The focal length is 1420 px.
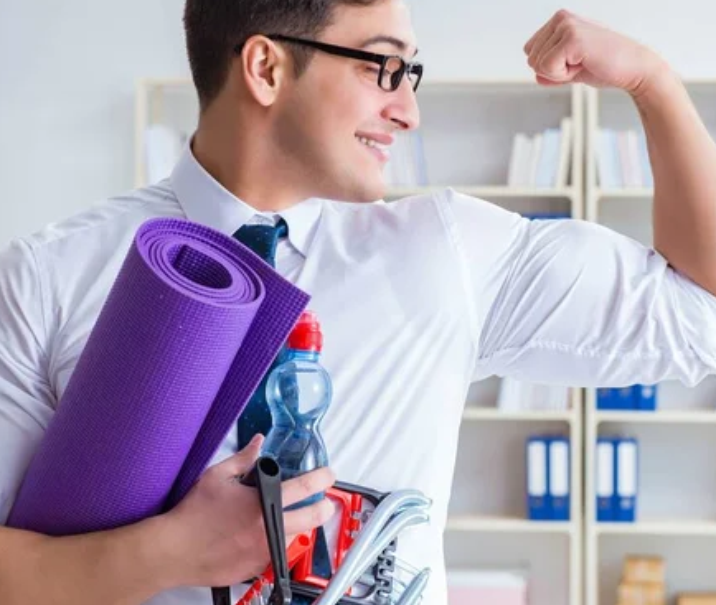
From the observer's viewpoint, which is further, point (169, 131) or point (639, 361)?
point (169, 131)

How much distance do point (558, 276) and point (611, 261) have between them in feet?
0.17

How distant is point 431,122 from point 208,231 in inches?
171

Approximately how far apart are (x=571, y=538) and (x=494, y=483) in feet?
1.34

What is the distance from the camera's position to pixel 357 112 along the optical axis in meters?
1.29

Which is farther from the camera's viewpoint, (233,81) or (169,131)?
(169,131)

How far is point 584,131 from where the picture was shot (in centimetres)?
518

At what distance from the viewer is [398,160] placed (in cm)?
517

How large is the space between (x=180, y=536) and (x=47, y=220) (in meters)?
4.54

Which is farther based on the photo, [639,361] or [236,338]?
[639,361]

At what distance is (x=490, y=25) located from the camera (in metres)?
5.32

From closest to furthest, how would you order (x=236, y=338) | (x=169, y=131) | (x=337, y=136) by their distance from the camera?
(x=236, y=338)
(x=337, y=136)
(x=169, y=131)

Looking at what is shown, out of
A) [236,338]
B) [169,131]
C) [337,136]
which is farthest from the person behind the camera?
[169,131]

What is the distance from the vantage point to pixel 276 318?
1.08 meters

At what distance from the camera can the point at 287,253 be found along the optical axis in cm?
131

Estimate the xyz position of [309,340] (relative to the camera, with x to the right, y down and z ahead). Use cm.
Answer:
(-4, 3, 116)

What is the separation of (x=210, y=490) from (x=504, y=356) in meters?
0.40

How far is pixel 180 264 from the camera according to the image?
1078mm

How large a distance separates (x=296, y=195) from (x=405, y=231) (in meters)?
0.11

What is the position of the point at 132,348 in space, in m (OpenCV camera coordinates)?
(-0.16, 0.03, 1.03)

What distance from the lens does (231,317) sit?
1020 mm

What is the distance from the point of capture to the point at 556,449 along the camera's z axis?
5.08 metres

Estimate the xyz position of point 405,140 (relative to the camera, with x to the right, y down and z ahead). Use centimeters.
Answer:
(17, -59, 519)
